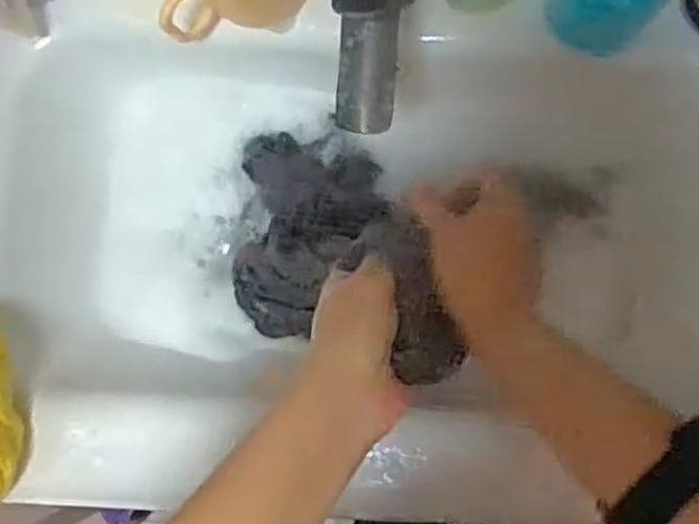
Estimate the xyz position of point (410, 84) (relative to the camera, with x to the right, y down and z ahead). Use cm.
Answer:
(5.5, -15.7, 63.8)

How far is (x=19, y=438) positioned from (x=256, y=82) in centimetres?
33.5

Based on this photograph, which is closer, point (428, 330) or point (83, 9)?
point (428, 330)

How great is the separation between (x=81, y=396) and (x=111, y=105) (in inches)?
9.46

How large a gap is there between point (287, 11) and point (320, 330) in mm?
314

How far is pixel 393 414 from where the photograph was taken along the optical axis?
1.352 feet

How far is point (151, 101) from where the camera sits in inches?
26.15

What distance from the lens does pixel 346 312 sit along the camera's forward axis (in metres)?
0.408

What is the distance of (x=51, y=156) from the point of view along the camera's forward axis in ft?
2.128

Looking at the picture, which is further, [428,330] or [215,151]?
[215,151]

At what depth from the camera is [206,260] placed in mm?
683

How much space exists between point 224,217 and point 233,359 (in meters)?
0.125

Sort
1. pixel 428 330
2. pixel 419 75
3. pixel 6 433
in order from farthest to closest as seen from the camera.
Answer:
pixel 419 75, pixel 6 433, pixel 428 330

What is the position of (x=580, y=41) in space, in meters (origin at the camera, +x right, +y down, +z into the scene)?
(0.178, -0.170, 0.538)

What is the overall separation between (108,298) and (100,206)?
0.079 m

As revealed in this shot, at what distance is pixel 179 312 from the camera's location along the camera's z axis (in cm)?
67.5

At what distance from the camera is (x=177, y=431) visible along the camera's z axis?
0.652 metres

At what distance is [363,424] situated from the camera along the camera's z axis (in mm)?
393

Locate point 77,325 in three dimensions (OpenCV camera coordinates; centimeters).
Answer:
(-21.7, 4.9, 65.3)

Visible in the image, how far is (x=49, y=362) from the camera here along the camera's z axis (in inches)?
25.15

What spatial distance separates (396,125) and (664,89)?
9.33 inches

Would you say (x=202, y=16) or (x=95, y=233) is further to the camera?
(x=95, y=233)

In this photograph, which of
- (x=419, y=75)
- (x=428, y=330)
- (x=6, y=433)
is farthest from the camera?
(x=419, y=75)
